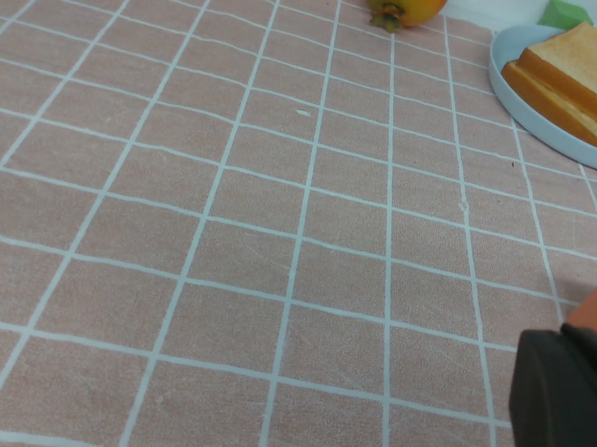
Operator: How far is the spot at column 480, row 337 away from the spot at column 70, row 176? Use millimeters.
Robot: 198 mm
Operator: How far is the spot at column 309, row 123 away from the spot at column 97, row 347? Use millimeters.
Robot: 182 mm
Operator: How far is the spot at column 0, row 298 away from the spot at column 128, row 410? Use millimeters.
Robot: 63 mm
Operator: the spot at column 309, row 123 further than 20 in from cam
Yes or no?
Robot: no
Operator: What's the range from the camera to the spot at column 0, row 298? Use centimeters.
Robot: 21 cm
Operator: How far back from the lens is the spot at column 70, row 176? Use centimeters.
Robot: 26 cm
